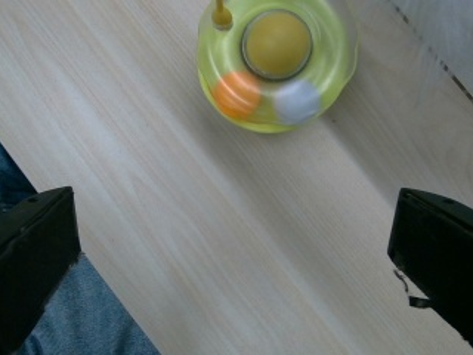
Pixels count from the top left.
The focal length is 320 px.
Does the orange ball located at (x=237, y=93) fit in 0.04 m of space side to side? yes
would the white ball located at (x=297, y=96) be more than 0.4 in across yes
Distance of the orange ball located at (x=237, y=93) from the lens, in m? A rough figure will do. about 0.17 m
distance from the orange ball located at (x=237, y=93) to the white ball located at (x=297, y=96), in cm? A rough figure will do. about 3 cm
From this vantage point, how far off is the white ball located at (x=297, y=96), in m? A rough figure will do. about 0.17 m
